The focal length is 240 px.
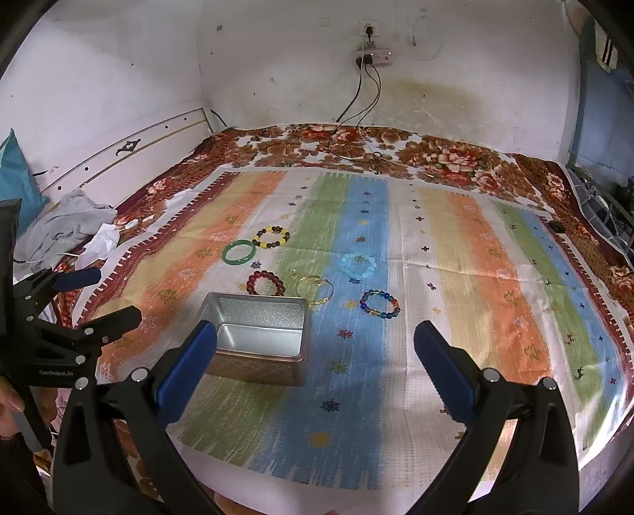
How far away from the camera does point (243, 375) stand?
0.269m

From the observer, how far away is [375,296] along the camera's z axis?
1.311 feet

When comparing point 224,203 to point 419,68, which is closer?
point 224,203

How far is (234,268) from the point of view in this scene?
0.460m

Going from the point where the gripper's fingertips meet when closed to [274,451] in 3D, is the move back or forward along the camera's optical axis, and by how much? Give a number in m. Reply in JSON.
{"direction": "forward", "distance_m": 0.066}

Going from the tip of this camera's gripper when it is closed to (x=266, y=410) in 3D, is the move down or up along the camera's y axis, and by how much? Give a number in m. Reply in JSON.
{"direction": "down", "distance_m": 0.143}

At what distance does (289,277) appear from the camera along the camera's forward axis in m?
0.445

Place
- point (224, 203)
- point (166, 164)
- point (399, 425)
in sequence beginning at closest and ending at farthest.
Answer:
point (399, 425)
point (224, 203)
point (166, 164)

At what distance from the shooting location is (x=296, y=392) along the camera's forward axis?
0.869ft

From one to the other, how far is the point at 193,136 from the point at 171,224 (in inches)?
31.86

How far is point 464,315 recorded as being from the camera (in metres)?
0.352

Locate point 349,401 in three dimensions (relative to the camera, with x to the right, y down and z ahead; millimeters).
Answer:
(38, 172, 251)

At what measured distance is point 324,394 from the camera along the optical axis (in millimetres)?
262

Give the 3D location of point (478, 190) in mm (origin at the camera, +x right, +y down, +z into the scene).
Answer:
(606, -246, 741)

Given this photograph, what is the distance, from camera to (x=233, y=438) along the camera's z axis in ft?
0.667

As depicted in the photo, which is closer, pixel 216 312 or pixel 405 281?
pixel 216 312

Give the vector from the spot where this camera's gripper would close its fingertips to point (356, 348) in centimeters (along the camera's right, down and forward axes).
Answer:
(5.4, 9.2, 19.0)

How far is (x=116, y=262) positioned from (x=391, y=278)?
636 mm

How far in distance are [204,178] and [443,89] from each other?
3.726 feet

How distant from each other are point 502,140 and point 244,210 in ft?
4.082

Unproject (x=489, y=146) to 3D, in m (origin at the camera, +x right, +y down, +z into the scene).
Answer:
(0.874, -0.556, 0.910)

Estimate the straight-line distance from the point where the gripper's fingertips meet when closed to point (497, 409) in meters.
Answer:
0.098

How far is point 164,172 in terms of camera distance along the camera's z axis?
91.0 cm

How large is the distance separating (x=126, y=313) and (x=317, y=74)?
126.6 centimetres

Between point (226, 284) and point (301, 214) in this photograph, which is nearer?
point (226, 284)

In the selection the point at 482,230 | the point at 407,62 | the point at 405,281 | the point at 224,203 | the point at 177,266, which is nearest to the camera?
the point at 405,281

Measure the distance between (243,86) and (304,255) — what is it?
1189 mm
